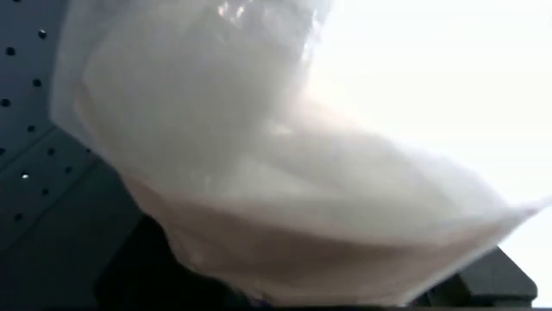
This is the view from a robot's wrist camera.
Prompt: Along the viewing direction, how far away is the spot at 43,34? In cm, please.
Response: 21.7

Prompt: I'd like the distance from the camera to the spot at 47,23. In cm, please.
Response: 21.6

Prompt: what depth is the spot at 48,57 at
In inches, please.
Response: 8.7

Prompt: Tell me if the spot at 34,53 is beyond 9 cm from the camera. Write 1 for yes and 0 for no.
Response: 1

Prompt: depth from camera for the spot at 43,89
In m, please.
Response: 0.220

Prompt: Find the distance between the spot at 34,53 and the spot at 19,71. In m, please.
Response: 0.017

